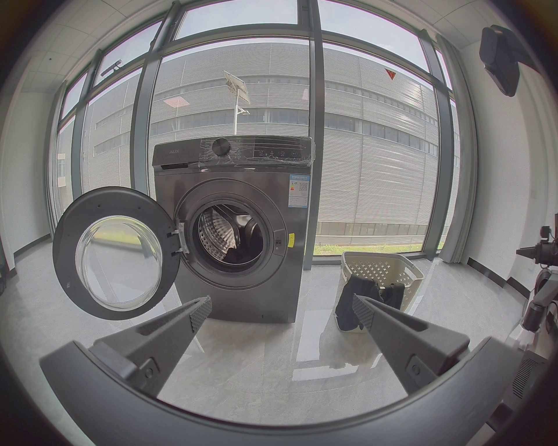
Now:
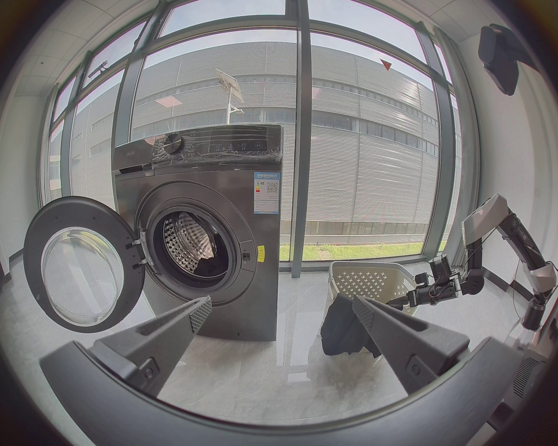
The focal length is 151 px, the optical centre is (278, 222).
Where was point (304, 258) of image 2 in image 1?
[314, 253]
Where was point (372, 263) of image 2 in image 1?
[377, 254]
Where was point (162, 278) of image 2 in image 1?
[195, 266]
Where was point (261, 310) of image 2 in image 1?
[286, 291]
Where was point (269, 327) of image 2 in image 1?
[291, 309]
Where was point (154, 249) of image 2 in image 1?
[191, 238]
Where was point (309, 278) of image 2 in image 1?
[319, 270]
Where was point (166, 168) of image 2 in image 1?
[212, 167]
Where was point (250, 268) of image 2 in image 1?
[280, 253]
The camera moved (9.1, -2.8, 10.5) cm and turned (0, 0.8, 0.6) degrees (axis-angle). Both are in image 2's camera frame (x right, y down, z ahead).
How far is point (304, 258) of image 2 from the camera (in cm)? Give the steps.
Match in image 1: (314, 253)
Lens distortion: small
Without the rotation = (314, 253) rotated by (0, -0.8, -0.6) degrees = (312, 253)
Disparity in x = 312 - 304 = 8 px, too small to triangulate
Estimated depth ~ 121.0 cm
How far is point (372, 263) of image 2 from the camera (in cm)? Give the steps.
Match in image 1: (377, 254)
Lens distortion: too large to triangulate
Estimated depth ~ 62.9 cm
